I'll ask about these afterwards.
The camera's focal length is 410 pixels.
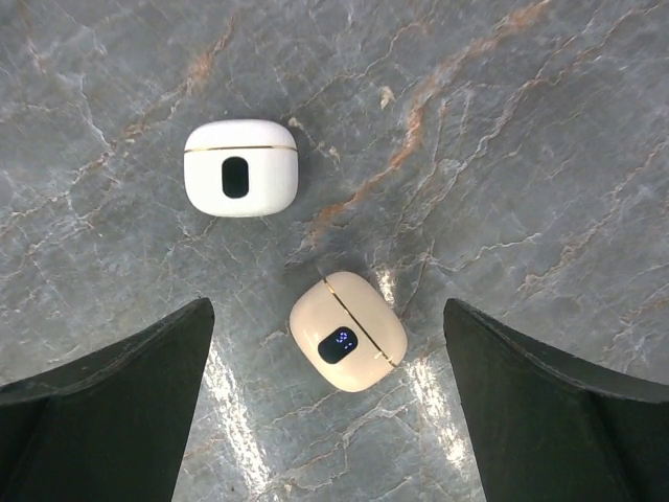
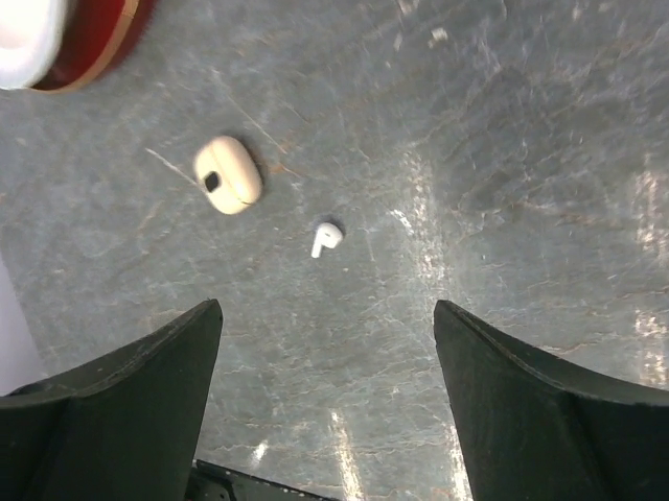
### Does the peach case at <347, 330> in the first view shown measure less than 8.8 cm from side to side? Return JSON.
{"value": true}

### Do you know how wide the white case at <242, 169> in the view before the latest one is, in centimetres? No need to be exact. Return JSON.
{"value_cm": 5}

